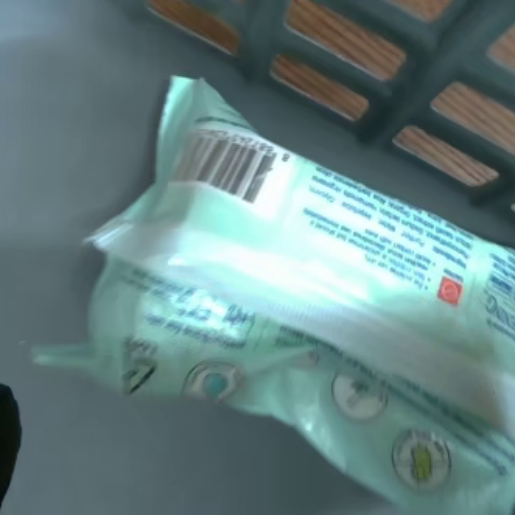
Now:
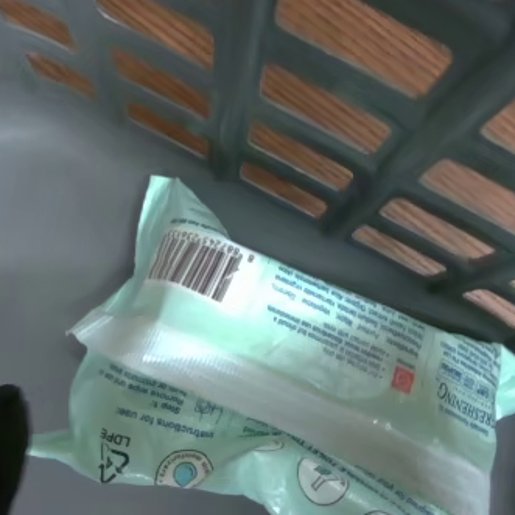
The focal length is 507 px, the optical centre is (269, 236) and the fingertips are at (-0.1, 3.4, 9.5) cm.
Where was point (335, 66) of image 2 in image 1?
out of view
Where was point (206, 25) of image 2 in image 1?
out of view
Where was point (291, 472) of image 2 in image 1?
[325, 387]
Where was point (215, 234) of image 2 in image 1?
[246, 131]
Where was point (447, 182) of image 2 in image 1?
[513, 59]
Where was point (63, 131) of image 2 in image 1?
[76, 26]
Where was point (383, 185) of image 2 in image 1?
[440, 66]
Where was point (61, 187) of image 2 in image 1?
[76, 88]
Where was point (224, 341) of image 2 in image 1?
[258, 245]
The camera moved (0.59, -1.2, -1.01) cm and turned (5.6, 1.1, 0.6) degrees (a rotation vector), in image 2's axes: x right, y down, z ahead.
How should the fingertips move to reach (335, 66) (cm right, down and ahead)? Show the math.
Same point in image 1: out of view, so can't triangulate
Depth ≈ 8.2 cm
Right of the camera = (x − centre x) × depth ÷ focal length = (335 − 269) × 8.2 ÷ 507 = 1.1 cm
Down from the camera = (y − centre y) × depth ÷ focal length = (66 − 236) × 8.2 ÷ 507 = -2.7 cm
Offset = (right, down, depth) − fingertips = (1.1, -2.7, 8.2) − (-0.1, 3.4, 9.5) = (1.2, -6.1, -1.3) cm
If I closed now, would that point be between the fingertips? no
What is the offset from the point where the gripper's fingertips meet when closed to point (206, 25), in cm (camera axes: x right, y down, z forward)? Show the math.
Same point in image 1: out of view, so can't triangulate
Depth ≈ 8.8 cm
Right of the camera = (x − centre x) × depth ÷ focal length = (206 − 269) × 8.8 ÷ 507 = -1.1 cm
Down from the camera = (y − centre y) × depth ÷ focal length = (25 − 236) × 8.8 ÷ 507 = -3.7 cm
Offset = (right, down, depth) − fingertips = (-1.1, -3.7, 8.8) − (-0.1, 3.4, 9.5) = (-1.0, -7.1, -0.7) cm
If I closed now, would that point be between the fingertips? no
